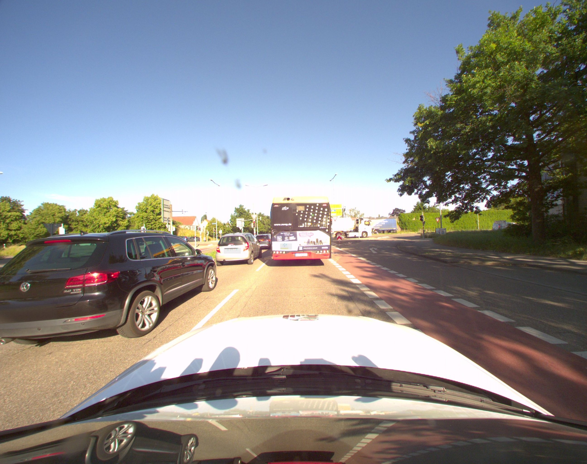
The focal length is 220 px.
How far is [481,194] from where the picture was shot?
1545 centimetres

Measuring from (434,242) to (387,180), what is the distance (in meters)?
9.66

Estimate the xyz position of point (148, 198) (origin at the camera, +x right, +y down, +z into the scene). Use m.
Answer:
(-38.52, -8.27, 56.80)

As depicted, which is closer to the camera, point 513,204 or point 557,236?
point 557,236

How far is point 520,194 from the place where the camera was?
1598 cm

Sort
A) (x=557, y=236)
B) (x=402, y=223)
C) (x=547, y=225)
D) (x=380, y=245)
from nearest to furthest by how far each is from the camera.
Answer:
(x=557, y=236), (x=547, y=225), (x=380, y=245), (x=402, y=223)

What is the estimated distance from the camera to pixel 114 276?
300cm

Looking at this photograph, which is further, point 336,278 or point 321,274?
point 321,274

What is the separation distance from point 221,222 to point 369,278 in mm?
69236

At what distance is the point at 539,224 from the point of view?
11.2 metres

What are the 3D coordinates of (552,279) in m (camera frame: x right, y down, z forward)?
(7.29, 1.39, 6.27)

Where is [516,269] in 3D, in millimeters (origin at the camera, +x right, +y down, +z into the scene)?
(7732, 1350, 7747)

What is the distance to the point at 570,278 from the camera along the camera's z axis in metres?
6.30

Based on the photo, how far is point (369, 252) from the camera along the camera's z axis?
50.4ft

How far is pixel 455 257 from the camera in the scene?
1056cm

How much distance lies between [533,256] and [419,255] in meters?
4.50

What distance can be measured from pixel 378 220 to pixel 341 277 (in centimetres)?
5046

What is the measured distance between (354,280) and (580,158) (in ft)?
61.5

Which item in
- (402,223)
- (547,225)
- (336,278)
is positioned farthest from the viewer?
(402,223)

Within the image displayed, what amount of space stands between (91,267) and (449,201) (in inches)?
746

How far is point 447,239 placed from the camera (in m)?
16.9

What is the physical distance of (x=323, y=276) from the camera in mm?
7485

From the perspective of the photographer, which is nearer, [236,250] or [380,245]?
[236,250]
